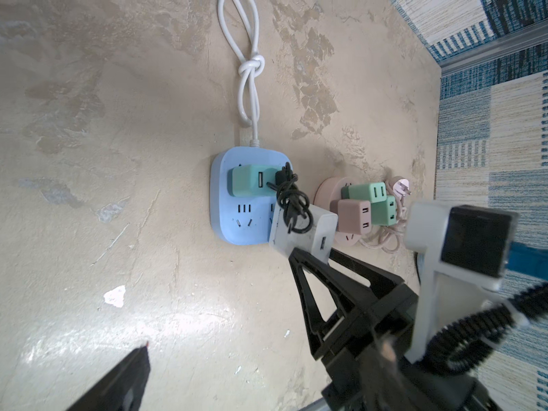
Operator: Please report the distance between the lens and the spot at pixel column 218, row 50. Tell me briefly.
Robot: The camera is 237 millimeters from the spot at pixel column 218, row 50.
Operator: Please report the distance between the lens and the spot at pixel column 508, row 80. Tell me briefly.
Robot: The camera is 627 millimeters from the spot at pixel column 508, row 80.
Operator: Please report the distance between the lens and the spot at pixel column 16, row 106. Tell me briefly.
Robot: The camera is 147 millimeters from the spot at pixel column 16, row 106.
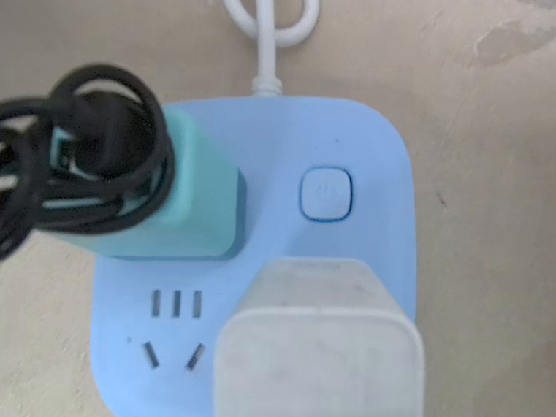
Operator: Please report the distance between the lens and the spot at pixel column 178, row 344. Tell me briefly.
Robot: The camera is 151 millimeters from the spot at pixel column 178, row 344.
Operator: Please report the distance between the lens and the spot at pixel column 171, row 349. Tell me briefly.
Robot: The camera is 151 millimeters from the spot at pixel column 171, row 349.
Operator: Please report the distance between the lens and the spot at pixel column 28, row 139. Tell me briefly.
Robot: The camera is 93 millimeters from the spot at pixel column 28, row 139.
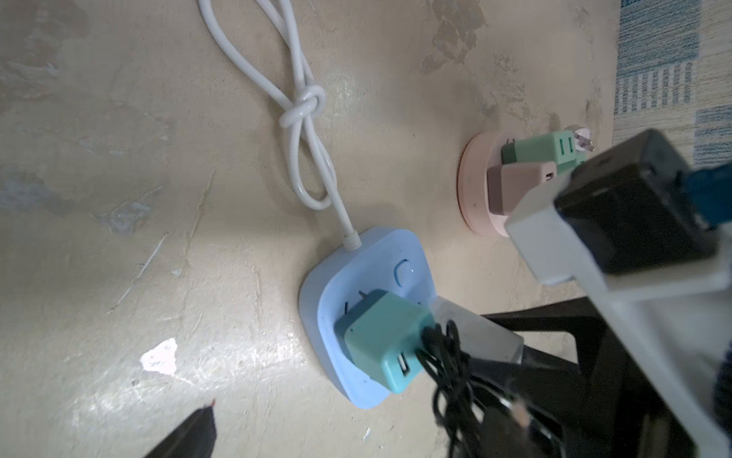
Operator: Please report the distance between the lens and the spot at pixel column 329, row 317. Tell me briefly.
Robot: The camera is 177 millimeters from the spot at pixel column 329, row 317.
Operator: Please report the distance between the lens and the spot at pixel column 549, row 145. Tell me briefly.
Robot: The camera is 269 millimeters from the spot at pixel column 549, row 145.
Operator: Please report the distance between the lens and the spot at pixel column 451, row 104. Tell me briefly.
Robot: The camera is 261 millimeters from the spot at pixel column 451, row 104.
